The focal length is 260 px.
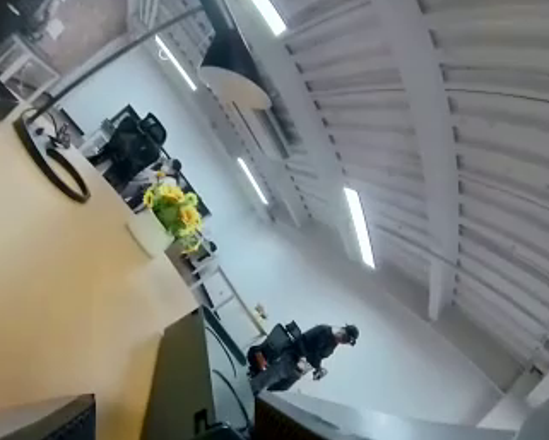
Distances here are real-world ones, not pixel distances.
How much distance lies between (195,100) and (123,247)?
475.7 cm

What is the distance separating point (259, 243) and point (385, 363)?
119.96 inches

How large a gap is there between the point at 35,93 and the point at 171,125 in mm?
2437

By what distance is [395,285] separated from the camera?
3794 millimetres

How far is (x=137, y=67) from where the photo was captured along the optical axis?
3.966 meters

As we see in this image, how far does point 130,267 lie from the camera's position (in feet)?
1.383

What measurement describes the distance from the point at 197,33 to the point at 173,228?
14.055ft

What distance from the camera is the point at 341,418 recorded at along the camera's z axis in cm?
7.8

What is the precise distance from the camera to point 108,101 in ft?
12.485

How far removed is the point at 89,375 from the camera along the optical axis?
0.151 metres

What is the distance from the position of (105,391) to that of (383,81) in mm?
2827

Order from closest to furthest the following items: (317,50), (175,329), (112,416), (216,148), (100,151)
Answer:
(112,416)
(175,329)
(100,151)
(317,50)
(216,148)

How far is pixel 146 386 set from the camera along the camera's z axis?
217mm

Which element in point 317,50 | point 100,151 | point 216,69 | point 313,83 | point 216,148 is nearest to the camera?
point 216,69

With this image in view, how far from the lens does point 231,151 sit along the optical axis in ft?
16.391

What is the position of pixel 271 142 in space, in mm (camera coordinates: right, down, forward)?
(-23, -1196, 4133)

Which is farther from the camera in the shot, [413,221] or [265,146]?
[265,146]

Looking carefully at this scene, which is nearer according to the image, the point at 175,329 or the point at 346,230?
the point at 175,329

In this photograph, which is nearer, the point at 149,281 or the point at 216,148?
the point at 149,281

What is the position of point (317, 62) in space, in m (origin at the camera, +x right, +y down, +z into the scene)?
(0.537, -1.695, 2.786)

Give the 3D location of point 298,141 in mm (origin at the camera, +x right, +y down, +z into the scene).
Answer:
(386, -1185, 4069)

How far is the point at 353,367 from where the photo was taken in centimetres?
316.1

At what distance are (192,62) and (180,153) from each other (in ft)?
5.443
